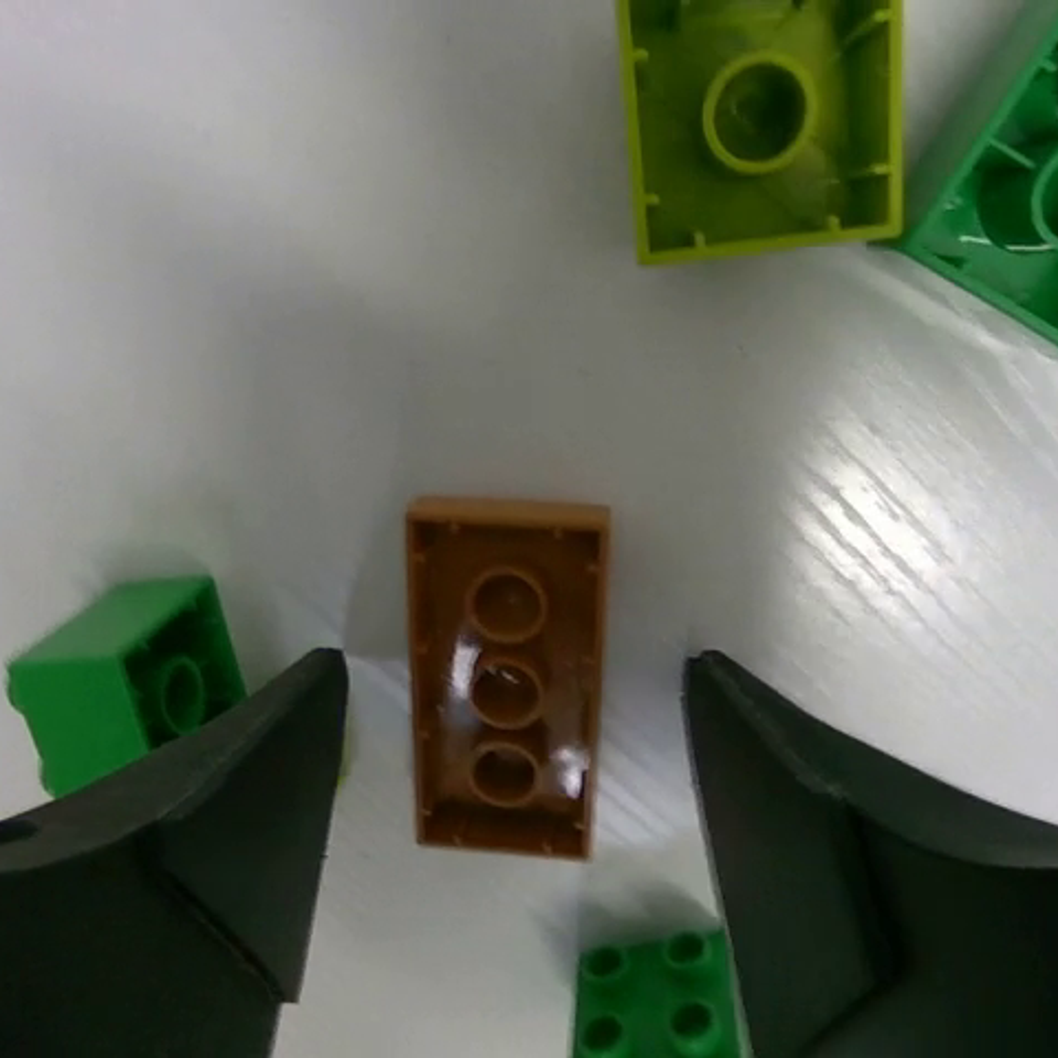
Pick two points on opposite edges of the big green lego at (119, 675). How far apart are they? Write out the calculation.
Actual size ≈ 3.5 cm
Edge pixels: (29, 723), (224, 621)
Apparent size = √((224 - 29)² + (723 - 621)²) = 220 px
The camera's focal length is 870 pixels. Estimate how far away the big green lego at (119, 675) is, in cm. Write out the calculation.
Depth = focal length × actual size / apparent size = 870 × 3.5 / 220 = 13.8 cm
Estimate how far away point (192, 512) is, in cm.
15.1
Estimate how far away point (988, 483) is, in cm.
13.5
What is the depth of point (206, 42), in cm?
12.5
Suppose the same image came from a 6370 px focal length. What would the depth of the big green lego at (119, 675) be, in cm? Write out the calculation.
Depth = focal length × actual size / apparent size = 6370 × 3.5 / 220 = 101.3 cm
